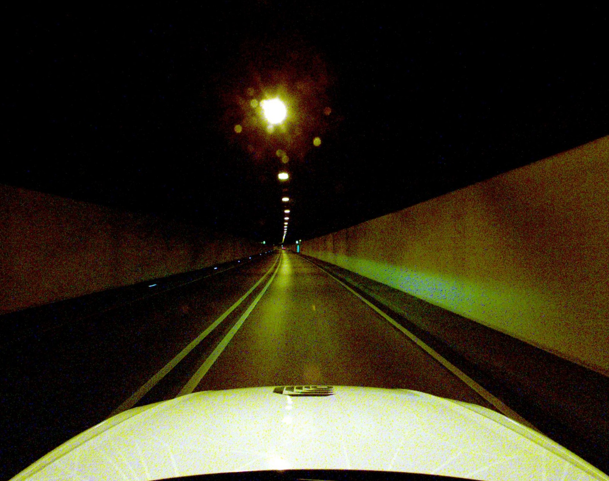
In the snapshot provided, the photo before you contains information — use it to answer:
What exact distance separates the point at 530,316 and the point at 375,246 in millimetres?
10402

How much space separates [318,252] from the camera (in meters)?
45.3

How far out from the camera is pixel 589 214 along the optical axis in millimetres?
4299

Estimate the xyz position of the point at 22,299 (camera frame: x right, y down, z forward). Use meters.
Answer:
(-6.34, 1.31, 8.13)

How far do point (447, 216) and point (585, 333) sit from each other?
4.36 m

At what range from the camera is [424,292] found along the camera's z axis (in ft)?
31.6

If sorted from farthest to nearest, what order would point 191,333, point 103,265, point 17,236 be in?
point 103,265 → point 17,236 → point 191,333

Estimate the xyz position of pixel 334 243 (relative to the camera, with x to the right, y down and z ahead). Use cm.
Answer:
(242, 29, 3045)

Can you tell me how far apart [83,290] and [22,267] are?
257cm

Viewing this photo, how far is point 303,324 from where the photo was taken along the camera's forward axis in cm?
728

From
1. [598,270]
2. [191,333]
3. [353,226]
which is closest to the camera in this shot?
[598,270]

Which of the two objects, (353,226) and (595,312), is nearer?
(595,312)

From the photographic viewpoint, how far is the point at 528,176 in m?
5.45

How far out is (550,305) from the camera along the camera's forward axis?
4.90 meters

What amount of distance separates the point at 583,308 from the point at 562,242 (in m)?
0.86

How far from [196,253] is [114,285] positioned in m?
10.7

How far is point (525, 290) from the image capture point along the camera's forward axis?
543 cm

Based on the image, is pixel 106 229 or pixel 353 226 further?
pixel 353 226

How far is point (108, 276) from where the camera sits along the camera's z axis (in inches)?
471

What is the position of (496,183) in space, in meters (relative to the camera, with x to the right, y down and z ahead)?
(3.26, -0.96, 6.33)

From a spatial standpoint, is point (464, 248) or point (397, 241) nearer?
point (464, 248)

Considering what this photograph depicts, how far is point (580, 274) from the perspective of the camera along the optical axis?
14.4ft

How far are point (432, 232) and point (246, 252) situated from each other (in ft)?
150
